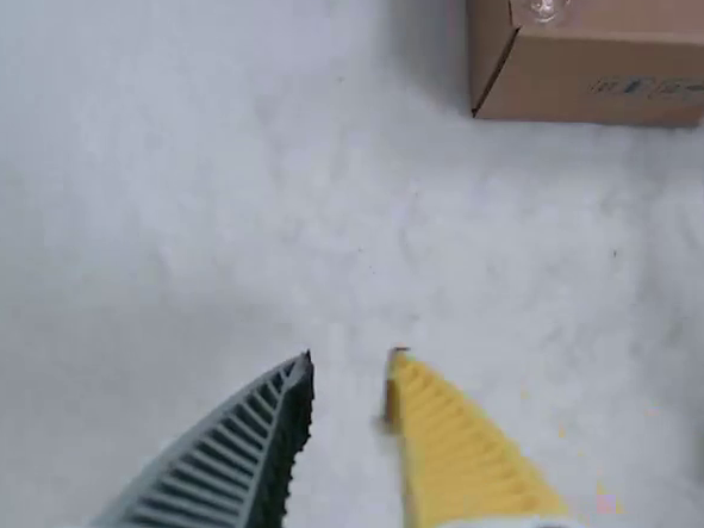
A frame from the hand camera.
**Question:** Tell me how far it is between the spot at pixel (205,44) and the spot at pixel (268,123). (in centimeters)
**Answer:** Just about 4.3 cm.

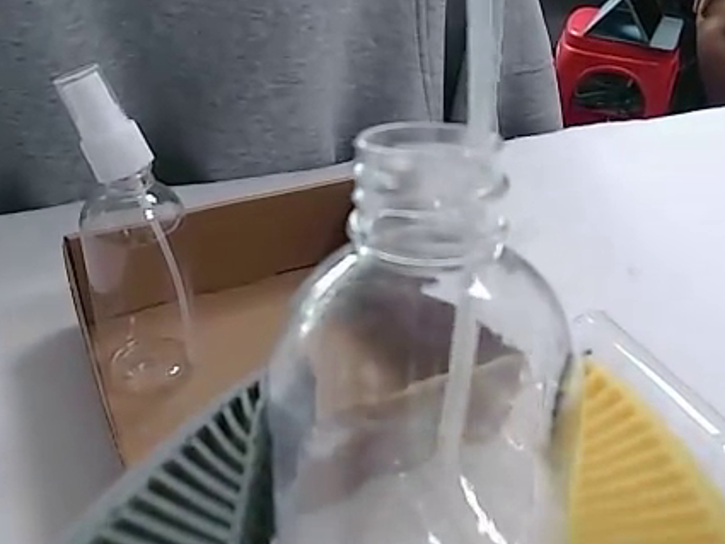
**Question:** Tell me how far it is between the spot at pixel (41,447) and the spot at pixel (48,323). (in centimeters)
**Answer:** Just about 8.7 cm.

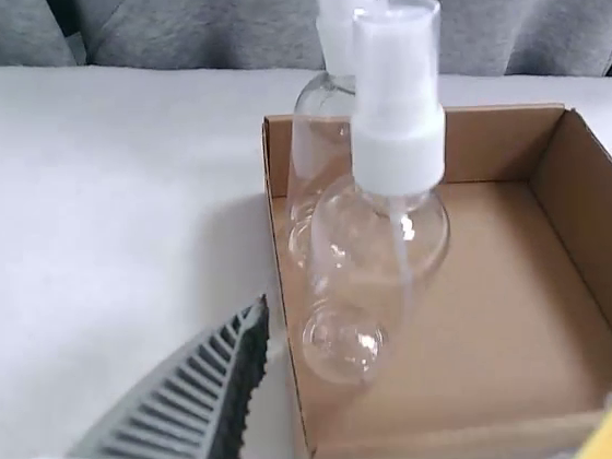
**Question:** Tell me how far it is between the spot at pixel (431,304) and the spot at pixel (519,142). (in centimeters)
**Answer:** Just about 11.0 cm.

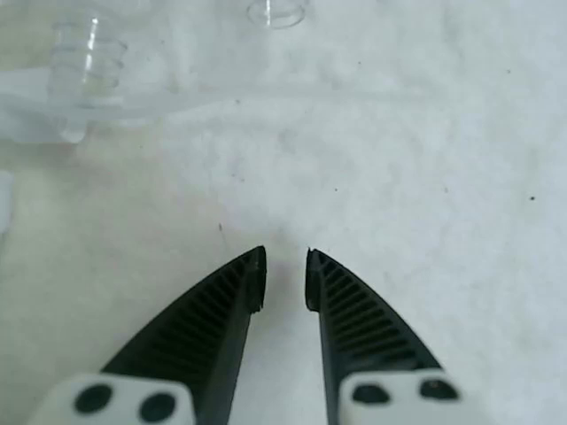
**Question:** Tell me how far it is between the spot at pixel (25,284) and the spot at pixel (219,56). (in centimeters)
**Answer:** Just about 11.7 cm.

